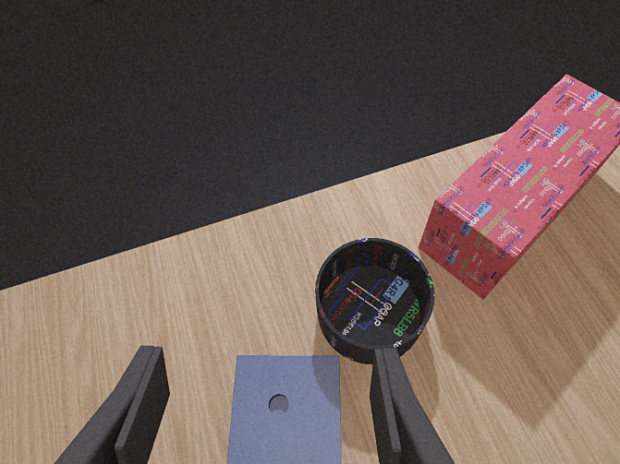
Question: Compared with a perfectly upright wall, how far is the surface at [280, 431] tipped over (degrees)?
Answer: 90

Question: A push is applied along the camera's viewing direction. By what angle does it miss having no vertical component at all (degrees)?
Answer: 61

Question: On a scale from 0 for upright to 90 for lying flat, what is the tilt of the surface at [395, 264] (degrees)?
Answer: 1

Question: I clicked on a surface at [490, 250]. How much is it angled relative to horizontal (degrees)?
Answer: 90

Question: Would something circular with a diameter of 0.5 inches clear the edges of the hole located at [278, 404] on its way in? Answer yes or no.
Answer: yes

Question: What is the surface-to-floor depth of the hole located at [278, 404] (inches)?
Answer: 0.4

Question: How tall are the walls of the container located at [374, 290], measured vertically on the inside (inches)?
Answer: 2.2

